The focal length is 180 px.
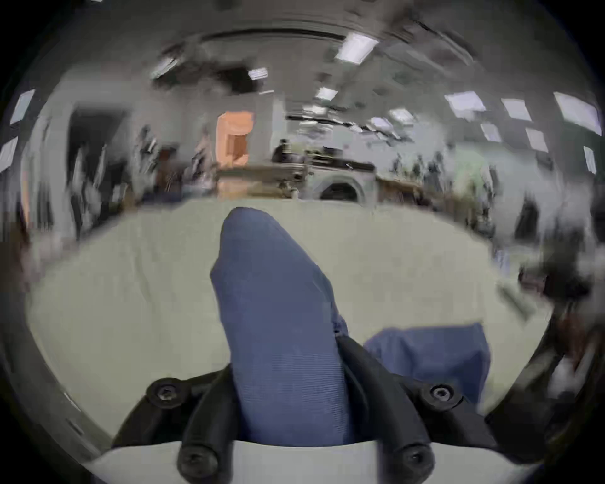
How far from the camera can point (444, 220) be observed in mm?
1010

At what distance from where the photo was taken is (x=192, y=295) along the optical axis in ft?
0.98

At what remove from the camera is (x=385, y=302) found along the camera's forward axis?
1.021 ft

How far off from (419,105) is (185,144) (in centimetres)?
823.8

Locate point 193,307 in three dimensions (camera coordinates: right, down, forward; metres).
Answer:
(-0.199, 0.119, 0.274)

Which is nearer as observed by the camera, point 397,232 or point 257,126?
point 397,232

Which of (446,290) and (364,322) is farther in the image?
(446,290)

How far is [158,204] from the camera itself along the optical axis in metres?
0.84

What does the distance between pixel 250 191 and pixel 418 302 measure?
2.08 m

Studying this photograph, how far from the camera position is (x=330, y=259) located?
450mm

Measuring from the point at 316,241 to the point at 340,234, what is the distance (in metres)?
0.11

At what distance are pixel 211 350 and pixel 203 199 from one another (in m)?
1.06

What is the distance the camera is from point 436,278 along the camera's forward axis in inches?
14.72

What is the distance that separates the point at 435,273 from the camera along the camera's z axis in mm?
398

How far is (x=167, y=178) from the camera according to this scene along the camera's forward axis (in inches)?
131.95

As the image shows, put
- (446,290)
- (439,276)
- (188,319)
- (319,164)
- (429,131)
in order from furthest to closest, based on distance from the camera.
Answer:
(429,131), (319,164), (439,276), (446,290), (188,319)

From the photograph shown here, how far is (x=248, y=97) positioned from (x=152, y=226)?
21.342 ft

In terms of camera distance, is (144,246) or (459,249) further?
(459,249)

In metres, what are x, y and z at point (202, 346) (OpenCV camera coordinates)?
(-0.149, 0.155, 0.212)

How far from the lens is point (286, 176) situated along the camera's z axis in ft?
5.08

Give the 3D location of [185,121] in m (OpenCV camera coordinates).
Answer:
(-3.780, -3.903, 4.114)

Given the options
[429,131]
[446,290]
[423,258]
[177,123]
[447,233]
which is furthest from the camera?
[429,131]

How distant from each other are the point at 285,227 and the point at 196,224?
1.173 ft
